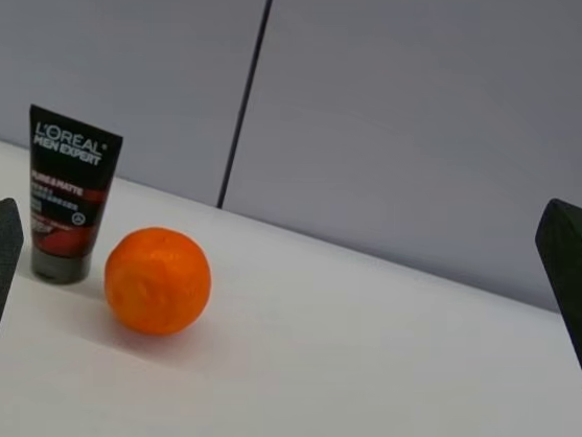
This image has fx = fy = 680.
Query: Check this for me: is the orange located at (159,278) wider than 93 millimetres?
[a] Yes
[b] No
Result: b
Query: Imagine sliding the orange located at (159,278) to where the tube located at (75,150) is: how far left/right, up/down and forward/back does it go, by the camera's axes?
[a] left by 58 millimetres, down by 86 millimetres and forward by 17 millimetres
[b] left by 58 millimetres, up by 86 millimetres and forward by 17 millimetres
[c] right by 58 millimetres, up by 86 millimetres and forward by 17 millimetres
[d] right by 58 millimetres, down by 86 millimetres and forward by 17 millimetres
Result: b
